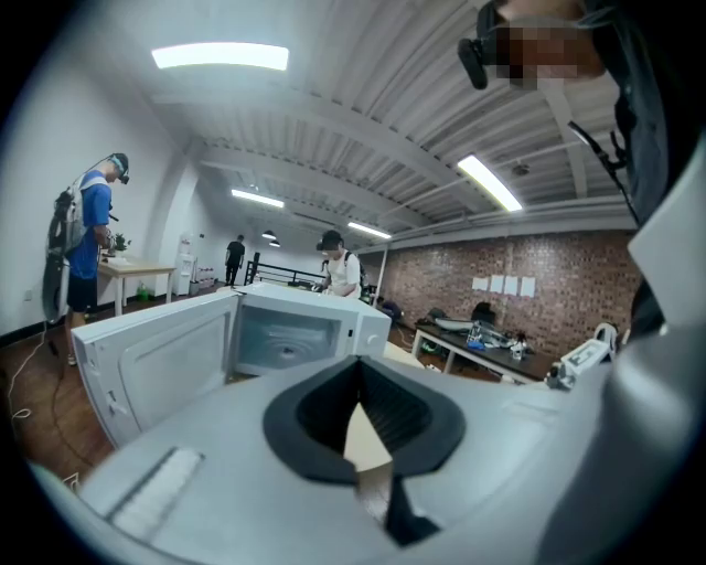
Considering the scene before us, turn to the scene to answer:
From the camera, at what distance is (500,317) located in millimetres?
2188

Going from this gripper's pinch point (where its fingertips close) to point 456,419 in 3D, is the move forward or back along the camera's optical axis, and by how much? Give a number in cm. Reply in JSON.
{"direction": "back", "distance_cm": 6.0}

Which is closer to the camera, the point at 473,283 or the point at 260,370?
the point at 260,370

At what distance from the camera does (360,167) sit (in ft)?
8.14

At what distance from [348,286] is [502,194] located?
202.0 cm

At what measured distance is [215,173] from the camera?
8.827ft

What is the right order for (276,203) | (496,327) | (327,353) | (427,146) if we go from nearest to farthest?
1. (327,353)
2. (427,146)
3. (496,327)
4. (276,203)

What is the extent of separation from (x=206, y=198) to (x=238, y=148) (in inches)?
58.13

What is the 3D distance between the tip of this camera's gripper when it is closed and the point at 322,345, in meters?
0.57

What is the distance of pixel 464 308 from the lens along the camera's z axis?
9.285ft

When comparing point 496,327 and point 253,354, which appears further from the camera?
point 496,327

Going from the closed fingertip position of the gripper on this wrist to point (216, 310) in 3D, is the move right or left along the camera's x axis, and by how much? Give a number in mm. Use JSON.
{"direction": "left", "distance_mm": 275}

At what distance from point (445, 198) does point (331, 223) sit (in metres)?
3.35

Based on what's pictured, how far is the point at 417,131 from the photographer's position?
60.16 inches

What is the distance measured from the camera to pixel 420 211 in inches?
139.81

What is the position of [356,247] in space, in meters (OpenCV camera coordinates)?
(0.076, -0.987, 5.555)

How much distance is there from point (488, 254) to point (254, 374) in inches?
141.10

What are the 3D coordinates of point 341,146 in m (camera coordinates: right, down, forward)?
(-0.190, -1.889, 2.045)

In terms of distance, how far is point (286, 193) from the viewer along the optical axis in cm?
384.2

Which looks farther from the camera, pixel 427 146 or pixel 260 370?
pixel 427 146

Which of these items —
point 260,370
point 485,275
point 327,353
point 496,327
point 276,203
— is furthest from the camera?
point 276,203

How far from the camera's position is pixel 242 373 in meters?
0.39

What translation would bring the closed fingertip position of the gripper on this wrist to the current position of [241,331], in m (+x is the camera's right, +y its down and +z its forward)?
(-0.316, 0.095, 0.280)

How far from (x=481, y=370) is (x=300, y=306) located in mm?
2990

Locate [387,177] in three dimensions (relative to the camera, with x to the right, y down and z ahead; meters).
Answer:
(0.573, -1.731, 2.613)

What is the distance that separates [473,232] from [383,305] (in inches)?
105.45

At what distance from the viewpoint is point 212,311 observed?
25.2 centimetres
